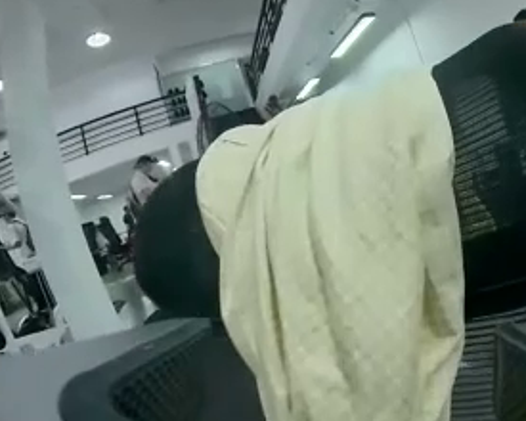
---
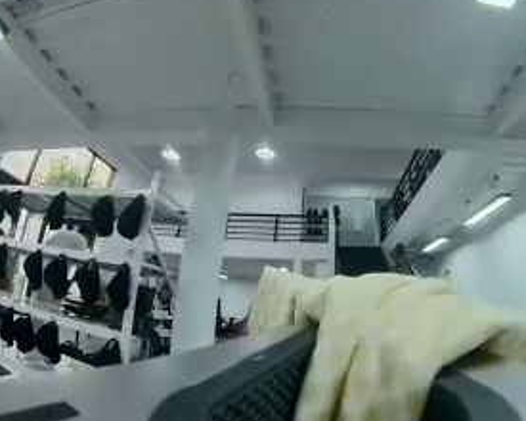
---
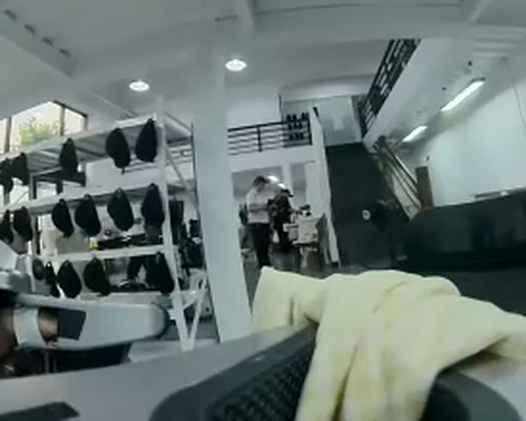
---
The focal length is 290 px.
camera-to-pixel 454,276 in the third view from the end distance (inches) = 4.5
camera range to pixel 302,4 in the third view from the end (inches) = 108.8
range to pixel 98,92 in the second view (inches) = 103.7
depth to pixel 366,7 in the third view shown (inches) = 83.0
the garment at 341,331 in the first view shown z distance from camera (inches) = 4.9
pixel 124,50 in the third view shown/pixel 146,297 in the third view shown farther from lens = pixel 124,50 in the third view shown
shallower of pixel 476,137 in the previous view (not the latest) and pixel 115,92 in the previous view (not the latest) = pixel 476,137 in the previous view (not the latest)
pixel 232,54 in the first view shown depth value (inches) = 293.4
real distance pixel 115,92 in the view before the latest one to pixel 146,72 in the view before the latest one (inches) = 20.7
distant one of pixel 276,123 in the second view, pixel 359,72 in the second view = pixel 276,123 in the second view
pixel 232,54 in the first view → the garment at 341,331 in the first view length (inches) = 336.3
